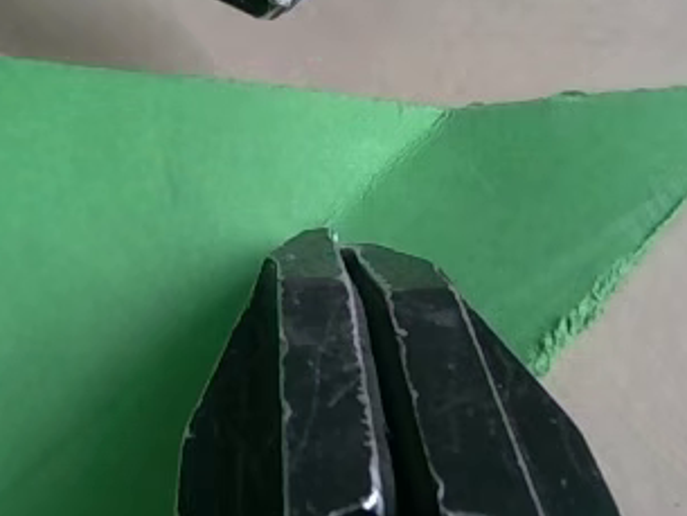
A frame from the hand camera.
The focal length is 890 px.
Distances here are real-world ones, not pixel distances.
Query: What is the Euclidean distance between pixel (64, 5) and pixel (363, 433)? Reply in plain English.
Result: That's roughly 10.0cm.
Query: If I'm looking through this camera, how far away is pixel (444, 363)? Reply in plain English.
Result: 7.2cm.
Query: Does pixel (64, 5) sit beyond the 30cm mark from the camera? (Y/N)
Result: N.
